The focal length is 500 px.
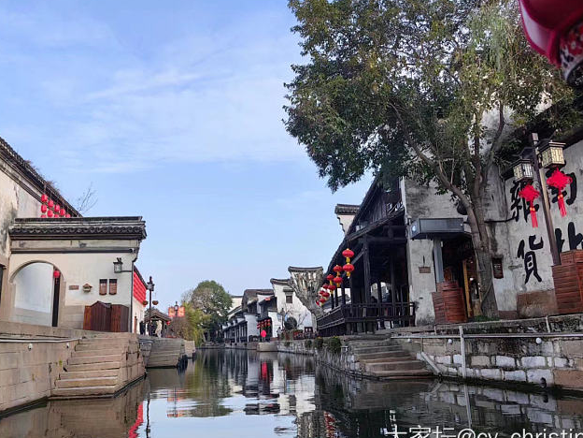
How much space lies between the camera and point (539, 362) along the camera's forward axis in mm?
8047

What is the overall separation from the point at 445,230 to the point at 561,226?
351 cm

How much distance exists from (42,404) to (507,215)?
12530 mm

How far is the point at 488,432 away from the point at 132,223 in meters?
14.9

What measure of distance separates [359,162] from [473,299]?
268 inches

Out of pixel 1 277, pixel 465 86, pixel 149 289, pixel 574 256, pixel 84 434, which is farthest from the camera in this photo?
pixel 149 289

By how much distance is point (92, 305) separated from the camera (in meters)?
16.8

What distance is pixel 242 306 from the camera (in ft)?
212

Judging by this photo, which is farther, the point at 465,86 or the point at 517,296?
the point at 517,296

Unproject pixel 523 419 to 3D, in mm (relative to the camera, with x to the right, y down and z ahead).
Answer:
(2730, 2360, 5905)

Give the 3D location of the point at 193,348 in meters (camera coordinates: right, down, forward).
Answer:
(-6.84, 9.07, 34.55)

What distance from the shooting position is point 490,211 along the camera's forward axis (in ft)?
48.2

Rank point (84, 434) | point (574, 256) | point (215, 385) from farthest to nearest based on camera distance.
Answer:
point (215, 385) > point (574, 256) > point (84, 434)

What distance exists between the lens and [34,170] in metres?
19.4

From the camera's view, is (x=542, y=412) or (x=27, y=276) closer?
(x=542, y=412)

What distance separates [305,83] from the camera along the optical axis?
502 inches

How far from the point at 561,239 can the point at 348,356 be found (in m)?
6.17

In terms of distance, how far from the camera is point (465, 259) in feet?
54.7

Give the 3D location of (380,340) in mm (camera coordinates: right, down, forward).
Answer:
(2529, 3437, 14158)

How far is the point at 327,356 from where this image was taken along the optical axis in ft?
61.7

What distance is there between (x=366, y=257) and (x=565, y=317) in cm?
867

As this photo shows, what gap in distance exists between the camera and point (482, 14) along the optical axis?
9.93 meters

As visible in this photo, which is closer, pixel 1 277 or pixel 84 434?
pixel 84 434
